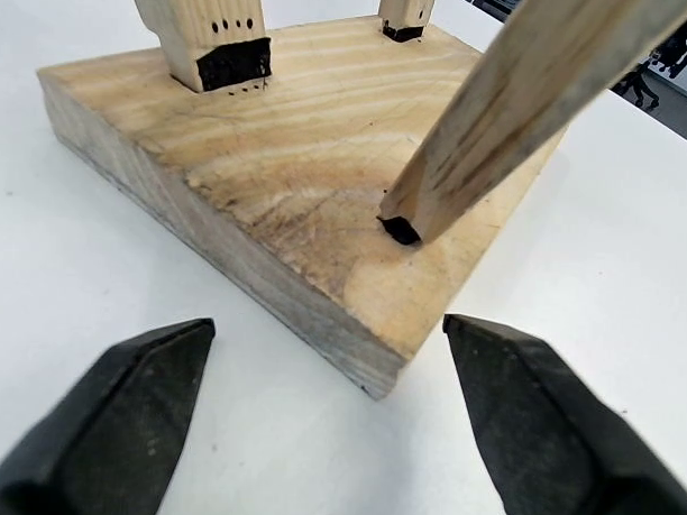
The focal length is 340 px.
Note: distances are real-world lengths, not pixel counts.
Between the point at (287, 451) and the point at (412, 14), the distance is 25 centimetres.
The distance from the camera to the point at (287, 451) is 9 centimetres.
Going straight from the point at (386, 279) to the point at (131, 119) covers 10 centimetres.
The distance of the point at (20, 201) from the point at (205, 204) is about 8 centimetres.
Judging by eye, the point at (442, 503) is 9 centimetres from the camera.
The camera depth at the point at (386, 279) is 10 centimetres.
